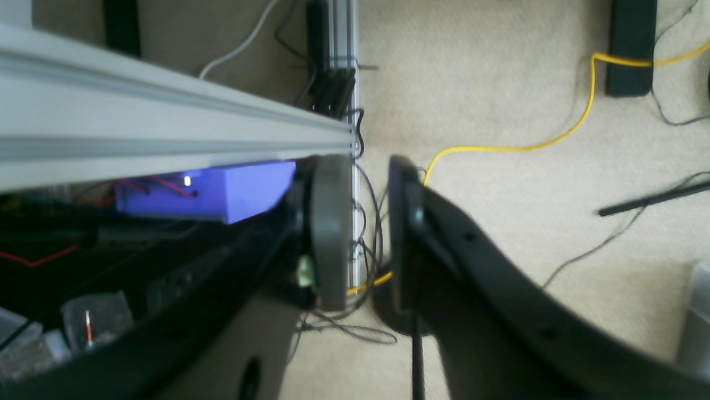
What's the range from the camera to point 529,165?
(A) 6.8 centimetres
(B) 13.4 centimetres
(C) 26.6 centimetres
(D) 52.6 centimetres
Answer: (D) 52.6 centimetres
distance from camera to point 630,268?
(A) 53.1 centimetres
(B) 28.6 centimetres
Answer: (A) 53.1 centimetres
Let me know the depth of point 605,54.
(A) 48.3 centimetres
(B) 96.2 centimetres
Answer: (A) 48.3 centimetres
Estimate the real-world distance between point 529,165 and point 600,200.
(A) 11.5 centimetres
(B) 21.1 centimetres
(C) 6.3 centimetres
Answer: (A) 11.5 centimetres
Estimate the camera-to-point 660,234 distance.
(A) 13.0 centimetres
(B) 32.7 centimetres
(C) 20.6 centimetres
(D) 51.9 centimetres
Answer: (D) 51.9 centimetres
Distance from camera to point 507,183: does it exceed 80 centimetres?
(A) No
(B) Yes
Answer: (A) No
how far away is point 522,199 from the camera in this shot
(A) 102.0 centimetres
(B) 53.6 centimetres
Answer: (B) 53.6 centimetres
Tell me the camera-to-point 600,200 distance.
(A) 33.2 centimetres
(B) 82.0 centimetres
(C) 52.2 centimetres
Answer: (C) 52.2 centimetres
